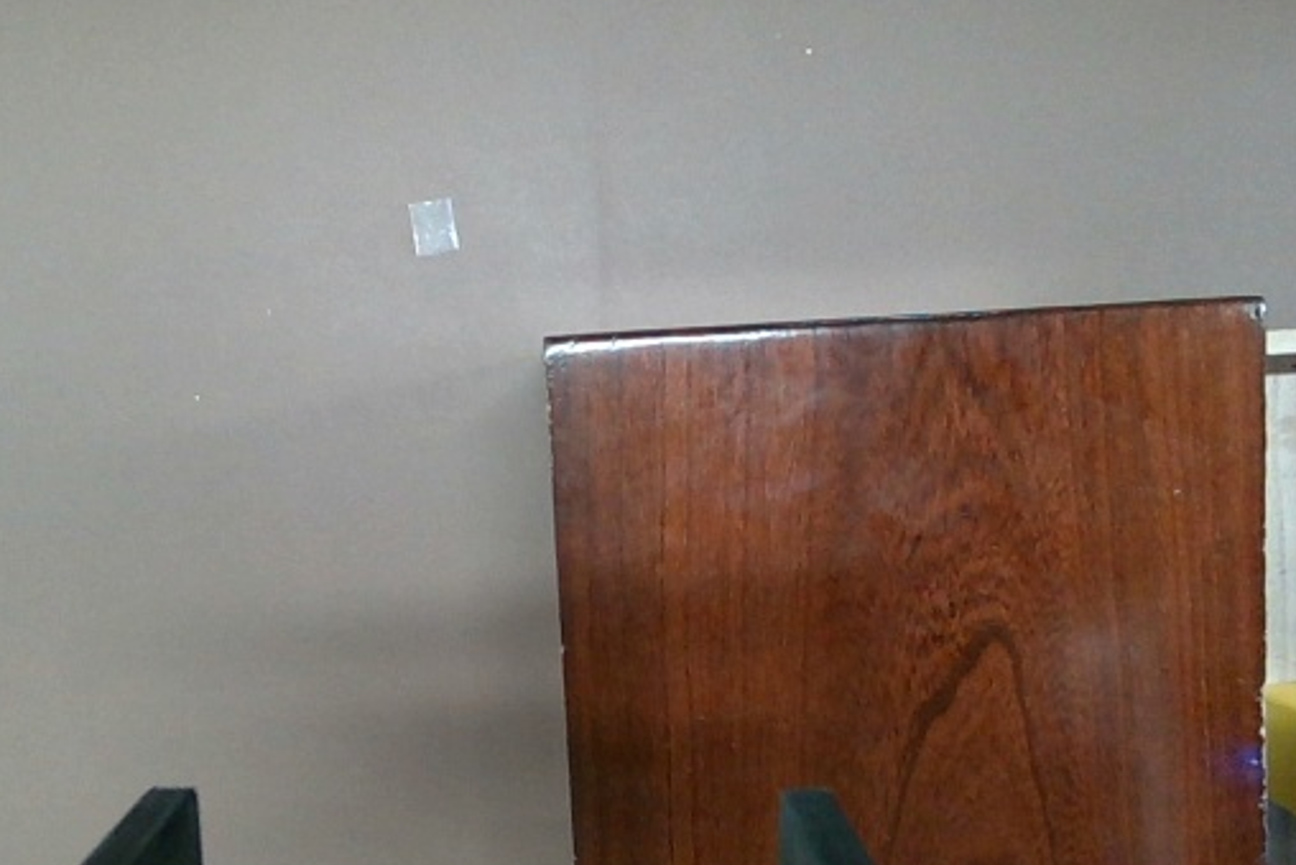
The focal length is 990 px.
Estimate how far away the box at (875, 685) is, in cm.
36.3
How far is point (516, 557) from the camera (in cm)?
57.2
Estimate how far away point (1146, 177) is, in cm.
55.0
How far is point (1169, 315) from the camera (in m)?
0.352
